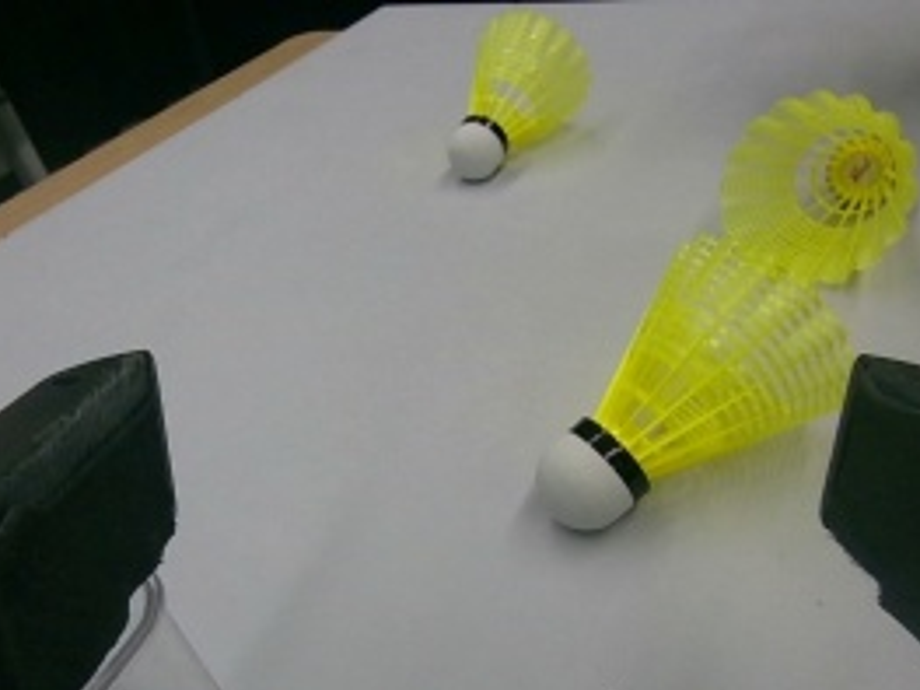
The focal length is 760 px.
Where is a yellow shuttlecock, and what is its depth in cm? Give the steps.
Location: (533, 71)
Endpoints: (473, 88), (567, 117)
Size in the image = sqrt((567 - 473)^2 + (117 - 88)^2) = 98 px
True size ≈ 5.2 cm
Depth = focal length * true size / size in the image = 760 * 5.2 / 98 = 40.3 cm
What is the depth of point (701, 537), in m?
0.202
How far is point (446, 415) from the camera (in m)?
0.254
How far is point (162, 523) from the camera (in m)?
0.089
